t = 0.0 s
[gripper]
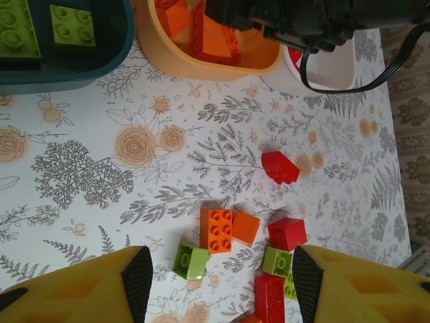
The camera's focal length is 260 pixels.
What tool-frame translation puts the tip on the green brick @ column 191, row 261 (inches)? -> left by 1.1 / down by 5.0 / forward by 4.7
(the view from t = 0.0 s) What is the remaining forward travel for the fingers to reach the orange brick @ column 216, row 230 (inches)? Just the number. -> 6.2
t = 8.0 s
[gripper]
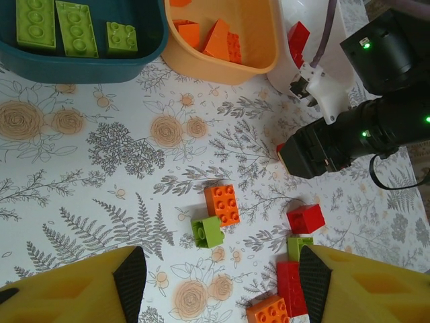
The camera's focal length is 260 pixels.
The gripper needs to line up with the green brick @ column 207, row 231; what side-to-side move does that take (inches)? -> left by 0.5
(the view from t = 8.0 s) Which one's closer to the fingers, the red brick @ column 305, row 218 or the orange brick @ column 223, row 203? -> orange brick
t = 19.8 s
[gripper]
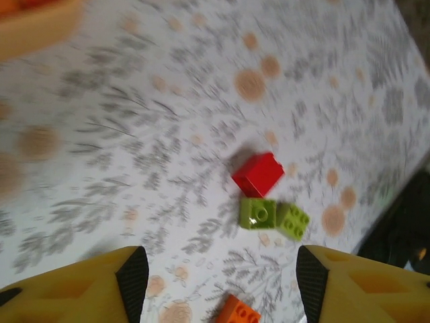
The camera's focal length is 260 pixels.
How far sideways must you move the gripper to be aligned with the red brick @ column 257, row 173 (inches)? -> right by 1.5
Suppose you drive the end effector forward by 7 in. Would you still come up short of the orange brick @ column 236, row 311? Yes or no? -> no
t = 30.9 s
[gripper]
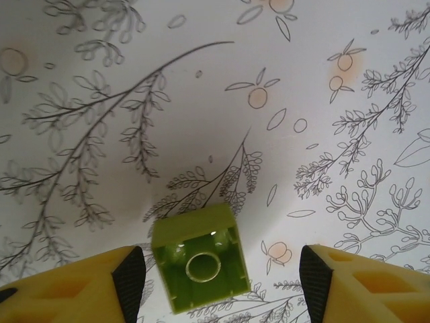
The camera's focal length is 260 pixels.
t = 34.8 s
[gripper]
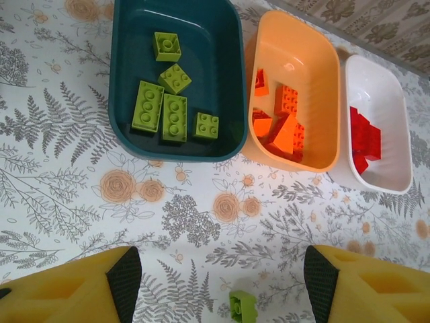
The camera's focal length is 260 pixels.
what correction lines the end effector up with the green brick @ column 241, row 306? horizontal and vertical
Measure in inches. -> right by 1.1 / down by 8.8
